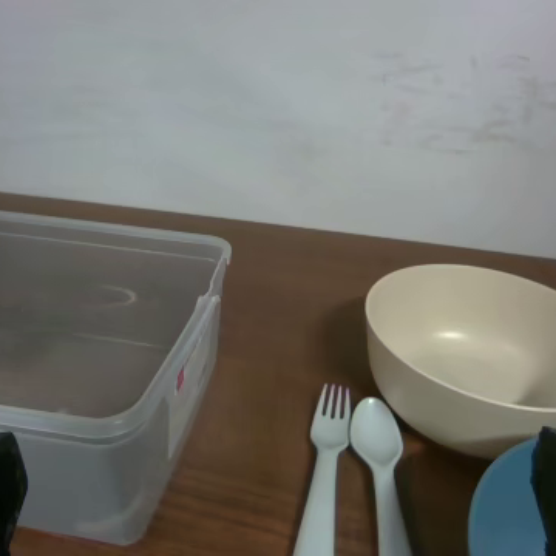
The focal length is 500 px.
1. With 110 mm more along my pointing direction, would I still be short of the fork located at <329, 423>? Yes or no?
Yes
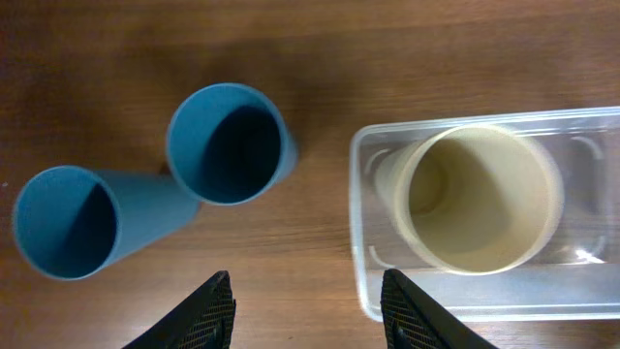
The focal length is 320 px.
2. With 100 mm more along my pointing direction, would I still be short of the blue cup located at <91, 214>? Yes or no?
Yes
